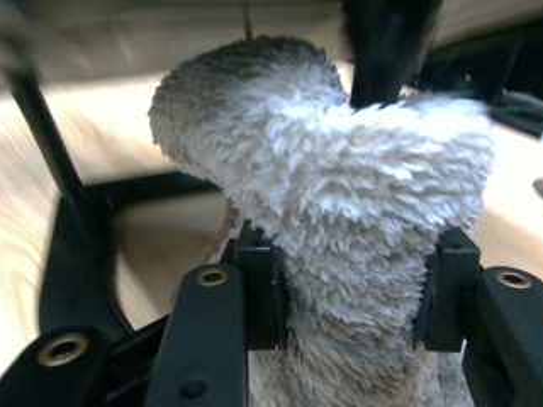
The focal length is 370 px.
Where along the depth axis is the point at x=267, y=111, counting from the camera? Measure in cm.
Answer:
8.4 centimeters
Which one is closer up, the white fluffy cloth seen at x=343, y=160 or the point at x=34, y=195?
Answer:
The white fluffy cloth seen at x=343, y=160
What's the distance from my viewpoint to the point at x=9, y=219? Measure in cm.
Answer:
30.2 centimeters
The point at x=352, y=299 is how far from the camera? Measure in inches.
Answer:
3.1 inches
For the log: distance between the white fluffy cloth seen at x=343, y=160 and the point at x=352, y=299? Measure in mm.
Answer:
30 millimeters
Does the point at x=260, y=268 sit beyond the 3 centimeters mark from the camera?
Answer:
Yes
